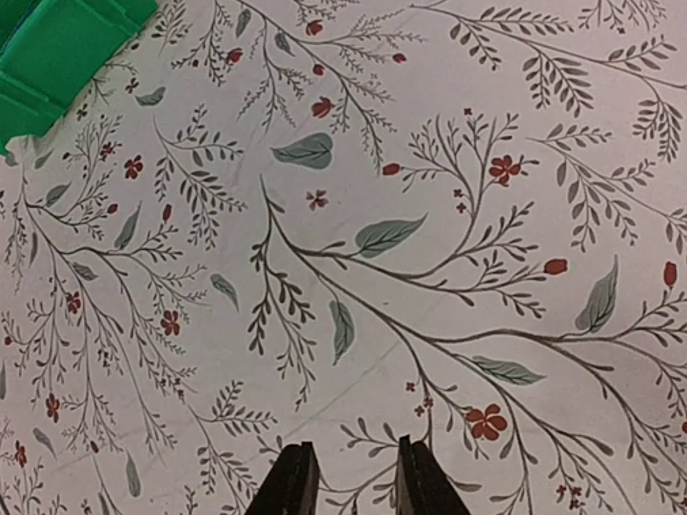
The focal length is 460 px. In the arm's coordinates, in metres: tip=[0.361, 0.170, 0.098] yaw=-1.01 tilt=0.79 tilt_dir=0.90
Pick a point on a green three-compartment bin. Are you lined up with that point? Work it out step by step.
Green three-compartment bin: pixel (63, 8)
Where the gripper would land, going straight down: (424, 412)
Gap right in the image ~ -0.209 m
Gap up in the image ~ 0.240 m
Image right, in the arm's axes = (cos(yaw), sin(yaw)) = (cos(-1.01), sin(-1.01)) = (0.532, -0.847)
Image up, in the arm's axes = (-sin(yaw), cos(yaw)) = (0.847, 0.532)
Move = gap right * image right + gap up * image up = -0.209 * (0.532, -0.847) + 0.240 * (0.847, 0.532) = (0.092, 0.305) m
New position = tip + move = (0.361, 0.170) + (0.092, 0.305) = (0.453, 0.475) m
Distance to move = sqrt(0.092**2 + 0.305**2) = 0.319 m
Lined up (within 0.02 m)? 0.319 >= 0.02, so no
